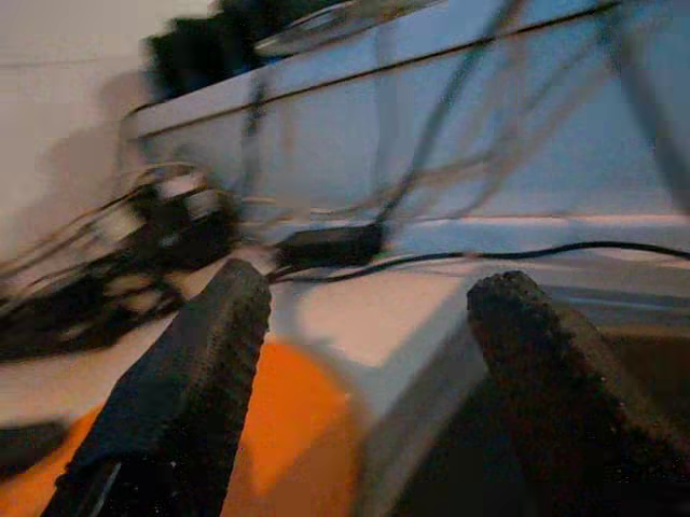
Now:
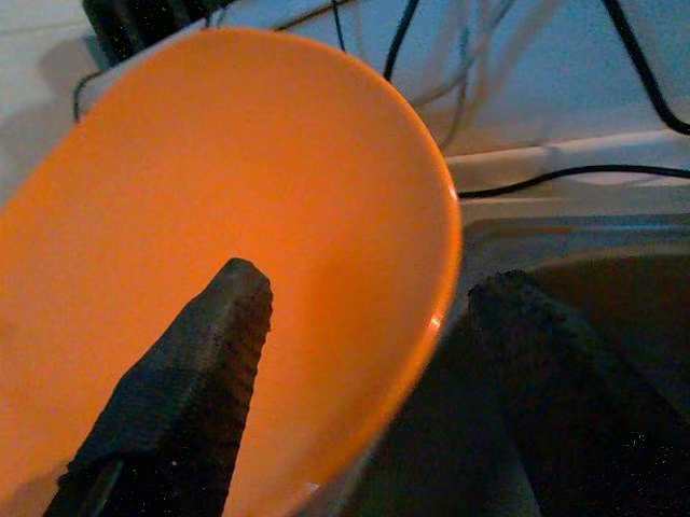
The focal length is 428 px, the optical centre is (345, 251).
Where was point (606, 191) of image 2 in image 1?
[624, 267]
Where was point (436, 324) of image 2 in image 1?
moved
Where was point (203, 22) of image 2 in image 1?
[254, 75]
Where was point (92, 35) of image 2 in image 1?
[151, 69]
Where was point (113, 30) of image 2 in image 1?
[168, 72]
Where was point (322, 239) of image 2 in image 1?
moved
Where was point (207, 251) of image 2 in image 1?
hidden
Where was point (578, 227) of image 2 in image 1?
[595, 301]
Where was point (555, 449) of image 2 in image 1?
on the gripper
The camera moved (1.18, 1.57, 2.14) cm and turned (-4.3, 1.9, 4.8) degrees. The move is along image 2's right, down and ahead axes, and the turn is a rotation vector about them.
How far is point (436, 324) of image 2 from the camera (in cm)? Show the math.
Same point in image 1: it moved, so can't triangulate
Depth by eye ≈ 10.6 cm
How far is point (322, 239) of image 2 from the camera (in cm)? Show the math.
Same point in image 1: it moved, so can't triangulate
Depth by eye ≈ 15.6 cm
